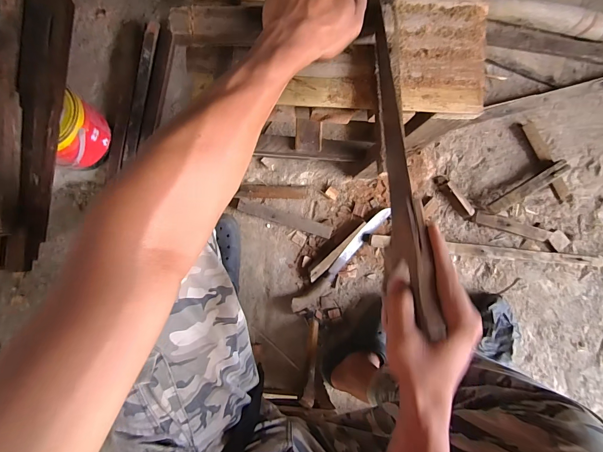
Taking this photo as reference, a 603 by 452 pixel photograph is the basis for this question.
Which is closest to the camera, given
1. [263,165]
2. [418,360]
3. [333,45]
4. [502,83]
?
[418,360]

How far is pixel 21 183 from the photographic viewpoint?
50.0cm

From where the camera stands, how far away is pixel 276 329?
77.9cm

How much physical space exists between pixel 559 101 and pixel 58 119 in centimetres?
119.0

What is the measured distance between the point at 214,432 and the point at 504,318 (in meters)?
0.692

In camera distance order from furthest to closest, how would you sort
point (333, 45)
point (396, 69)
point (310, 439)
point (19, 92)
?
point (19, 92), point (310, 439), point (396, 69), point (333, 45)

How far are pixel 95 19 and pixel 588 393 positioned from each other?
62.87 inches

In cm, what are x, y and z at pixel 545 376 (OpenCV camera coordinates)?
(63.2, 39.0, 86.2)

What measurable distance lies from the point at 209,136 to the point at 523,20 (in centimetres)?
99.1

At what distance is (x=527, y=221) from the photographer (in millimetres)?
877

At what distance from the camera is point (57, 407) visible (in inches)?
5.61

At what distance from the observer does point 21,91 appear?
0.515 m

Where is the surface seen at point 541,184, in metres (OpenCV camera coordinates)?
(0.599, -0.106, 0.819)

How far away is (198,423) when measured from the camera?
368 millimetres

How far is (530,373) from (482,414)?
23.49 inches

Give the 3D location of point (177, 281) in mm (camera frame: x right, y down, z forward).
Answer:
(-82, 37, 205)

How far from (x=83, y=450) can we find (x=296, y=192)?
683 millimetres

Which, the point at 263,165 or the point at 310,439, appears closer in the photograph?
the point at 310,439

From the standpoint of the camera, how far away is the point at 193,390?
35.3cm

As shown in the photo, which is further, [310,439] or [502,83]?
[502,83]

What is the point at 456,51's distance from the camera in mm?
412

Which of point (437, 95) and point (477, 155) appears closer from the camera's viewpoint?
point (437, 95)

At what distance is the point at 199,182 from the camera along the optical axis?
0.218 m
